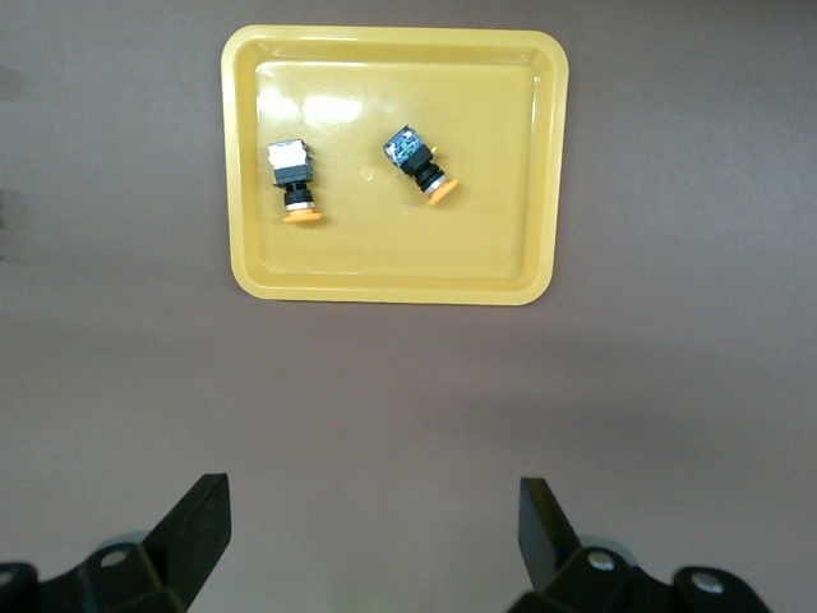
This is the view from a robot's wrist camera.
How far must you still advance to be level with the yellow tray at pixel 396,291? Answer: 14.7 in
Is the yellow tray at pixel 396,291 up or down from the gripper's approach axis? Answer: up
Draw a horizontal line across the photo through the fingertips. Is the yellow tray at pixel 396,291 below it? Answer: no
